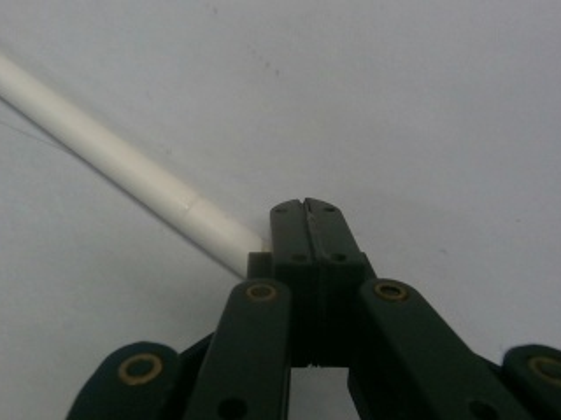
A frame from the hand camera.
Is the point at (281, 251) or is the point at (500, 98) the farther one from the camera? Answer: the point at (500, 98)
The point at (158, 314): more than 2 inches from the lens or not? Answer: yes
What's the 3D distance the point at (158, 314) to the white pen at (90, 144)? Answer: ~2.3 inches
